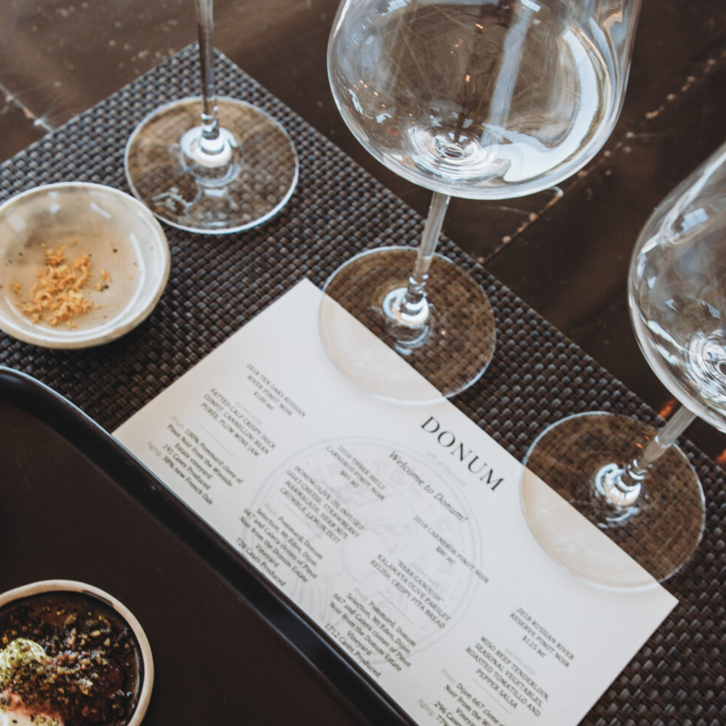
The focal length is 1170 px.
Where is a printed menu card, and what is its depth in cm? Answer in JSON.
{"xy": [395, 537], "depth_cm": 55.8}
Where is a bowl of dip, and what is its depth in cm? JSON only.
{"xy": [47, 680], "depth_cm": 45.6}
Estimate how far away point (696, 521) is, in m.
0.572
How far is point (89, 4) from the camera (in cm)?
68.1
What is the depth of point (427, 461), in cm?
57.5
